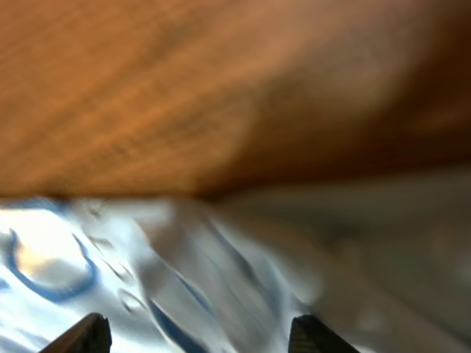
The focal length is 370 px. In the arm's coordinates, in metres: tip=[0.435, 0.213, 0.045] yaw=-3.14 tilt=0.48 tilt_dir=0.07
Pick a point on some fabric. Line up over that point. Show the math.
Fabric: at (200, 275)
Spot straight below the gripper: (251, 256)
Offset right in the picture ≈ -0.020 m
Offset up in the picture ≈ -0.014 m
Picture right, in the arm's axes = (cos(yaw), sin(yaw)) = (cos(-3.14), sin(-3.14)) = (-1.000, -0.002)
Picture up, in the arm's axes = (-sin(yaw), cos(yaw)) = (0.002, -1.000)
Move = offset right * picture right + offset up * picture up = -0.020 * (-1.000, -0.002) + (-0.014) * (0.002, -1.000) = (0.020, 0.014) m
Target = tip + move = (0.435, 0.213) + (0.020, 0.014) = (0.455, 0.227) m
Length of the move = sqrt(0.020^2 + 0.014^2) = 0.024 m
Lined up before the move (within 0.02 m)? 0.024 >= 0.02, so no
